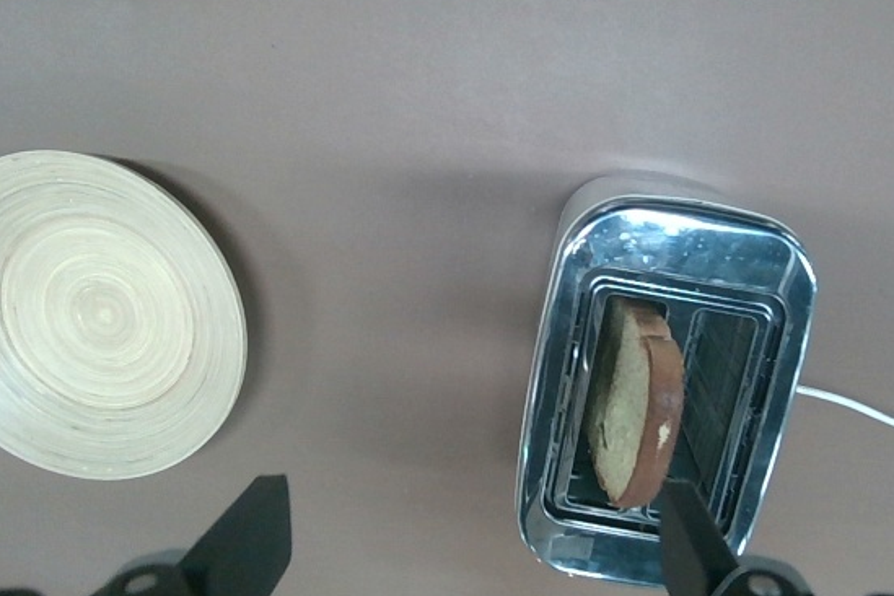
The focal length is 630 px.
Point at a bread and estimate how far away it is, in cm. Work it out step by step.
Position in the image: (634, 412)
Edges: (619, 507), (650, 306)
Span in pixels = √((650 − 619)² + (507 − 306)²) = 203 px
True span ≈ 11.4 cm
Distance = focal length × true span ÷ span in pixels = 630 × 11.4 ÷ 203 = 35.4 cm
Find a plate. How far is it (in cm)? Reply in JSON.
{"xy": [122, 344], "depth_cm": 58.6}
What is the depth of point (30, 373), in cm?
59.2
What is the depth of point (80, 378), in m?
0.59
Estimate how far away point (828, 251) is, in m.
0.53
